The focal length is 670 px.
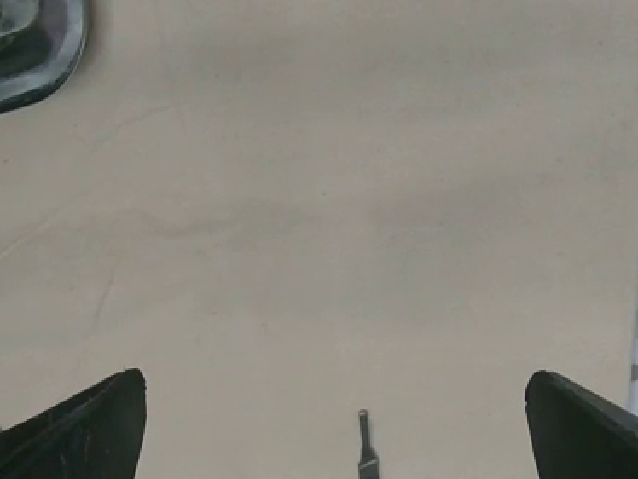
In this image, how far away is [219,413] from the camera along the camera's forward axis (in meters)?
0.31

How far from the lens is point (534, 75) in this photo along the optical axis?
0.22 metres

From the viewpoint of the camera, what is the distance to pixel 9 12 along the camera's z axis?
23.3 cm

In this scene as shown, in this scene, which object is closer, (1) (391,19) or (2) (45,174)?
(1) (391,19)

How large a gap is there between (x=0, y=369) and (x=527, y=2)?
10.66 inches

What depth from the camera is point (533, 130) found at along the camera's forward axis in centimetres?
22.7

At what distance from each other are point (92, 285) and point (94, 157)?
0.06m

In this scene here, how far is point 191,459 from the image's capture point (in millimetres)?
322

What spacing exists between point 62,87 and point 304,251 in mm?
104

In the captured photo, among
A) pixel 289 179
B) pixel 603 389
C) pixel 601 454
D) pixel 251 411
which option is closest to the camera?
pixel 601 454

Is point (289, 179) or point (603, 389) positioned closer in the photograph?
point (289, 179)

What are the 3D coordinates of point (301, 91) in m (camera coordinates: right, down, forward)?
(-0.006, -0.050, 0.233)

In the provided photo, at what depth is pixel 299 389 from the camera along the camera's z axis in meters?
0.29

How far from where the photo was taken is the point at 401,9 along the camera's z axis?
216mm

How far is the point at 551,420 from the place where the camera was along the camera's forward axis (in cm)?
12.8

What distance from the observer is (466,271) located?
25.4 cm

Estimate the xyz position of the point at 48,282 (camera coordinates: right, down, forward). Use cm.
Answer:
(-11.4, 1.8, 28.5)

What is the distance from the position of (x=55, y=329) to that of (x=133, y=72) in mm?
124

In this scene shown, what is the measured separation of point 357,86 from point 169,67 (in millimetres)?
64

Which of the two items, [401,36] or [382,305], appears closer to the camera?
[401,36]

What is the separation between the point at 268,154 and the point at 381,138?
0.04m

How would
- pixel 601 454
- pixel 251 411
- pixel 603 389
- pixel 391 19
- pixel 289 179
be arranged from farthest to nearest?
pixel 251 411
pixel 603 389
pixel 289 179
pixel 391 19
pixel 601 454

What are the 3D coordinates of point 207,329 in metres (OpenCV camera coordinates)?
(-0.047, 0.039, 0.284)
